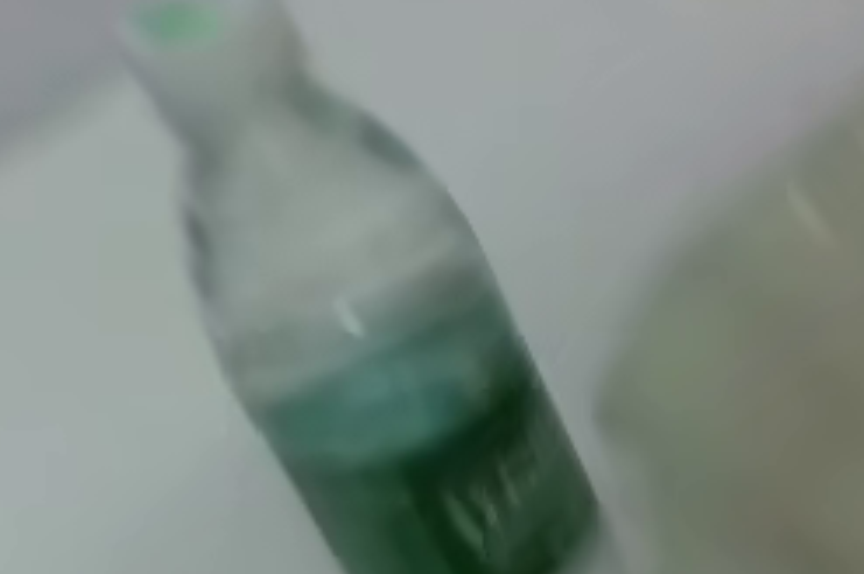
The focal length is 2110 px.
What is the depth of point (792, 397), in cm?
48.8
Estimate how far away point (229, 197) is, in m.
0.423
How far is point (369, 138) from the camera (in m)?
0.429
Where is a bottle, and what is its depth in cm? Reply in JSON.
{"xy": [355, 316], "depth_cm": 42.3}
